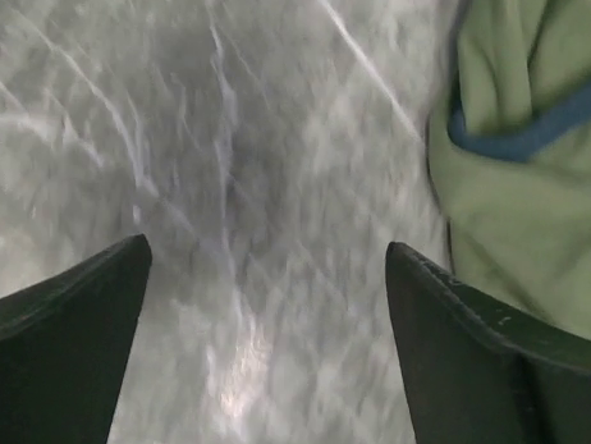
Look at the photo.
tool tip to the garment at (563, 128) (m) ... 0.143
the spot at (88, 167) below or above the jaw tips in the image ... above
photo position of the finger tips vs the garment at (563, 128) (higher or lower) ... lower
